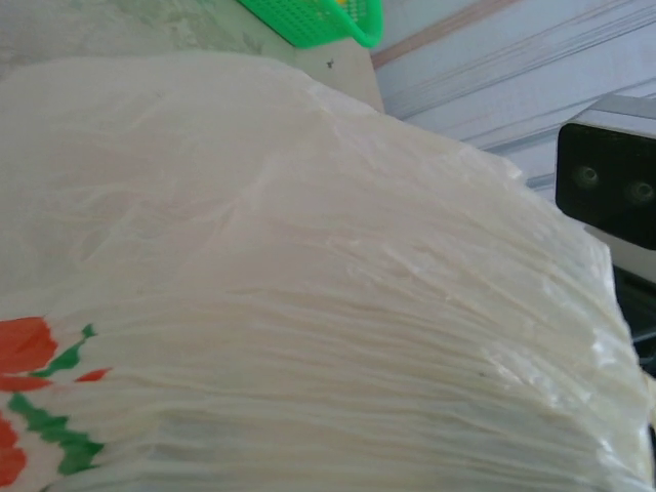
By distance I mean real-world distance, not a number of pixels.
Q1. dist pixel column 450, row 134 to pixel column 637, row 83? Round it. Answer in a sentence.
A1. The segment joining pixel column 450, row 134 and pixel column 637, row 83 has a length of 27 cm.

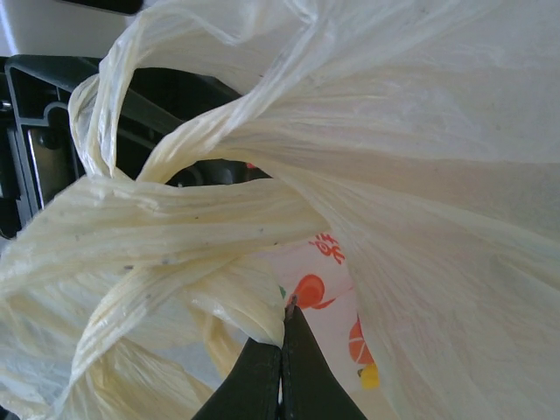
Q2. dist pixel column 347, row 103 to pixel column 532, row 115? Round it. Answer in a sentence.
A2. The segment joining pixel column 347, row 103 and pixel column 532, row 115 has a length of 8 cm.

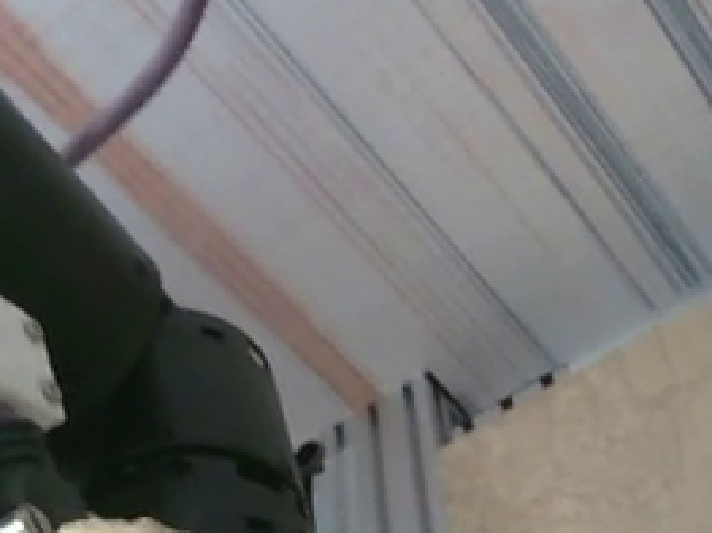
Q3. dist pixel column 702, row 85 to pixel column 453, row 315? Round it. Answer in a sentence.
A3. The segment joining pixel column 702, row 85 and pixel column 453, row 315 has a length of 20 cm.

